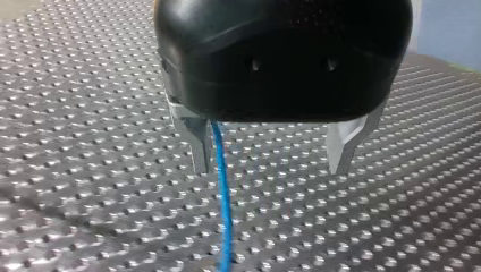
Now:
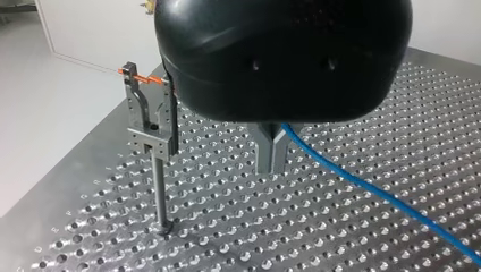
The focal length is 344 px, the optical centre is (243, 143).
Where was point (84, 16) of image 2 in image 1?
out of view
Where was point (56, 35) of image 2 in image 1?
out of view
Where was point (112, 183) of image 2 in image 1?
out of view
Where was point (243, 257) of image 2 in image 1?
out of view
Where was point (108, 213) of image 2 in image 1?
out of view
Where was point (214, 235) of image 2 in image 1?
out of view
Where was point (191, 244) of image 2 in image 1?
out of view
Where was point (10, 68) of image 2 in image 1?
out of view
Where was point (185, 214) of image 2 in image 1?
out of view
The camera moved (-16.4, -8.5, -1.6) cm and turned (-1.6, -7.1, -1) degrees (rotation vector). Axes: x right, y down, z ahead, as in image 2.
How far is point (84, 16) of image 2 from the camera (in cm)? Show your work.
In image 1: out of view, so can't triangulate
Depth by eye ≈ 142.7 cm
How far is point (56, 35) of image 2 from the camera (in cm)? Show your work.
In image 1: out of view, so can't triangulate
Depth by eye ≈ 154.5 cm
